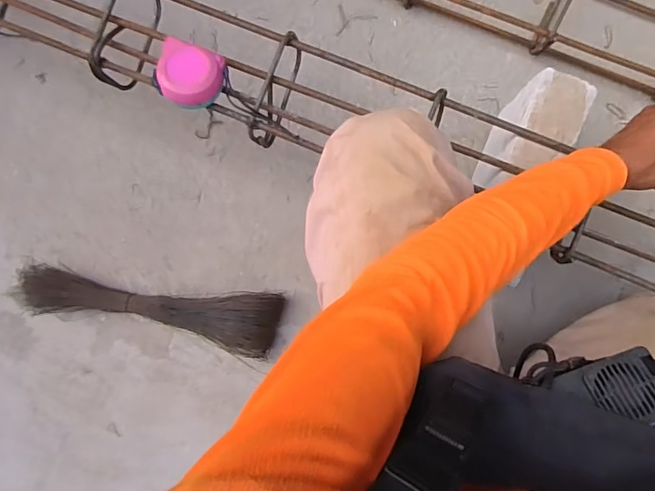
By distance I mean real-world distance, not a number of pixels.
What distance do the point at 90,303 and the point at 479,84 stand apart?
0.732m

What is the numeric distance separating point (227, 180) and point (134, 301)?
0.254m

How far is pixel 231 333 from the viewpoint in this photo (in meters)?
0.767

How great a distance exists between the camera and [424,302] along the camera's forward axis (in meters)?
0.378

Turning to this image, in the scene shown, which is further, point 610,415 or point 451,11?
point 451,11

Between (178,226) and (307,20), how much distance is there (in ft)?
1.361

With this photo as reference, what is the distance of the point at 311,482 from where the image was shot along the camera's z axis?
0.236 metres

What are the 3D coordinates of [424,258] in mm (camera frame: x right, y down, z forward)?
(78, 11, 378)

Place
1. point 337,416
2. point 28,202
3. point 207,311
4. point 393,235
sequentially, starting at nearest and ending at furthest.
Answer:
point 337,416
point 393,235
point 207,311
point 28,202

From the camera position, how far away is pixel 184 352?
0.816 m

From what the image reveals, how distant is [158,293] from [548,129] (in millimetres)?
656

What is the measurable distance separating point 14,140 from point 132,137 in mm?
234

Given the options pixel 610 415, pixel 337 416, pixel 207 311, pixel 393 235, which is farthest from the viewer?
pixel 207 311

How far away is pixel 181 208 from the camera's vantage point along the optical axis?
0.824 metres

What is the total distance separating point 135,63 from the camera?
658 mm

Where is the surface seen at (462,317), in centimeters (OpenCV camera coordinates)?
(11.4, 6.1, 39.8)

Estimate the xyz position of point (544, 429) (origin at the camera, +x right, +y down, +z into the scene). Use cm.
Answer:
(15.1, 12.8, 32.7)

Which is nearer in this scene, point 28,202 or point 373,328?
point 373,328

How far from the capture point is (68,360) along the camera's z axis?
83.7cm

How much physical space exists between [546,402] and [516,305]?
0.465 m

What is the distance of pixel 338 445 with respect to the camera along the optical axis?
10.32 inches

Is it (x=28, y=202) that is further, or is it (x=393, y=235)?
(x=28, y=202)

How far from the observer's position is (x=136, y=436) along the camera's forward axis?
0.858m
